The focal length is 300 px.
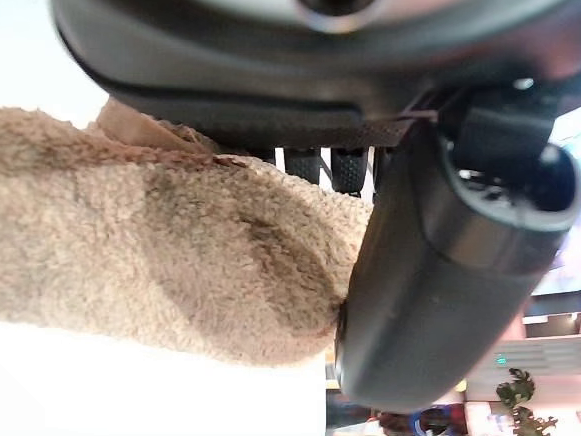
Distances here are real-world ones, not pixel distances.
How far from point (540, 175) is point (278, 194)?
0.212 feet

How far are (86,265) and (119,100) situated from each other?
0.06 m

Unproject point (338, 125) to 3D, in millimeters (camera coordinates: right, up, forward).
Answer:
(11, 21, 68)

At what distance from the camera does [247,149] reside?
102 millimetres

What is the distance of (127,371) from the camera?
0.22 m

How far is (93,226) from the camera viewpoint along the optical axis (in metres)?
0.10

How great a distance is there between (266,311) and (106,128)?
0.258 feet

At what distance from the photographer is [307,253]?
0.09 m

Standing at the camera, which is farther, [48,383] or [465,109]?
[48,383]

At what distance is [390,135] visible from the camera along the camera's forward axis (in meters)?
0.08

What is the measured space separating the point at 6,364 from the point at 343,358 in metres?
0.22

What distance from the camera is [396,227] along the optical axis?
59 millimetres

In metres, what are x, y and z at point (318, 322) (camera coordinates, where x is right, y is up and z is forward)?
(0.008, -0.031, 0.088)

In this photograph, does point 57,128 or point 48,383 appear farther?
point 48,383

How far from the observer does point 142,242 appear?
0.340 feet

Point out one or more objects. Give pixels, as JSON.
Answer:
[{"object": "cloth", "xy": [152, 266]}]

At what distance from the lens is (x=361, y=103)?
0.06 m

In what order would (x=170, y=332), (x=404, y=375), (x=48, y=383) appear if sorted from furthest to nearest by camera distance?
(x=48, y=383) > (x=170, y=332) > (x=404, y=375)
